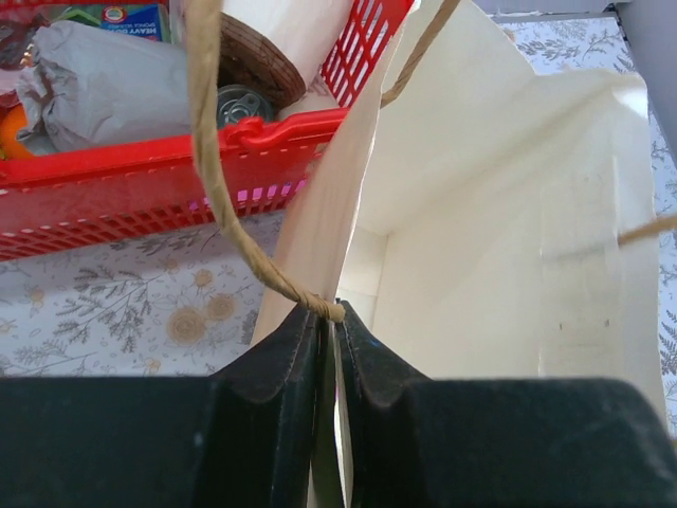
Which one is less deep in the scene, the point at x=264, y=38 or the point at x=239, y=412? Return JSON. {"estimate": "point at x=239, y=412"}
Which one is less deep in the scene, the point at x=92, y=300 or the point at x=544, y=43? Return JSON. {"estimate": "point at x=92, y=300"}
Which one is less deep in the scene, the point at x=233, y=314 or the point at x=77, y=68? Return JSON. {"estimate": "point at x=77, y=68"}
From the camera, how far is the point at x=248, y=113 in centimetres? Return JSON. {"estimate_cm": 41.1}
